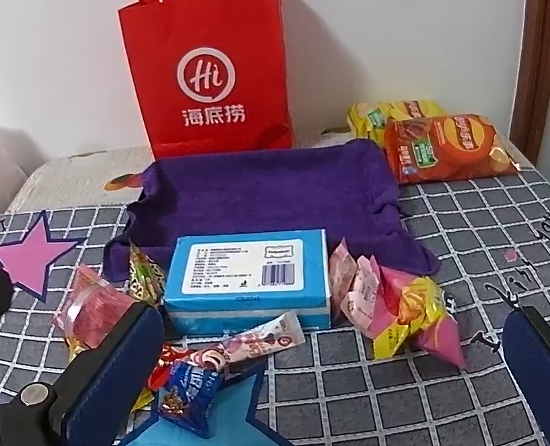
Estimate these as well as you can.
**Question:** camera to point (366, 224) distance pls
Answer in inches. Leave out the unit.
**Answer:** 19.7

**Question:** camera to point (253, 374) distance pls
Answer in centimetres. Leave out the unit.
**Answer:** 36.8

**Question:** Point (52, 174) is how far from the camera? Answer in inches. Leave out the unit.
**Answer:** 27.7

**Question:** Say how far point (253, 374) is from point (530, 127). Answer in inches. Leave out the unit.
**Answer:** 28.2

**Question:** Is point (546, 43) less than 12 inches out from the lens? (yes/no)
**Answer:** No.

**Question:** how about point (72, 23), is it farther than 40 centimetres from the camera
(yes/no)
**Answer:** Yes.

